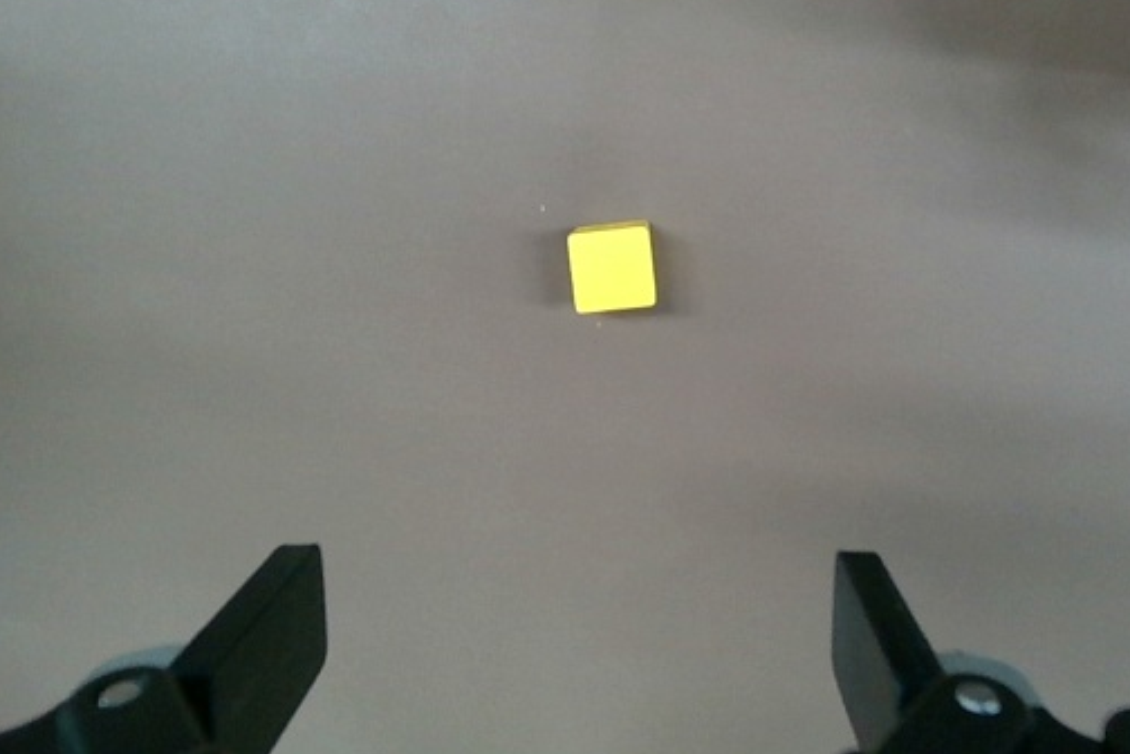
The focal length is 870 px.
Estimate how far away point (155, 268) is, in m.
0.584
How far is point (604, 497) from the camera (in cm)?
59.7
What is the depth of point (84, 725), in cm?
10.1
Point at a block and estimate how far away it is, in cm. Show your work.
Position in the image: (610, 254)
Edge pixels: (608, 225), (616, 310)
Apparent size = √((616 − 608)² + (310 − 225)²) = 85 px
Actual size ≈ 5.2 cm
Depth = focal length × actual size / apparent size = 870 × 5.2 / 85 = 53.2 cm
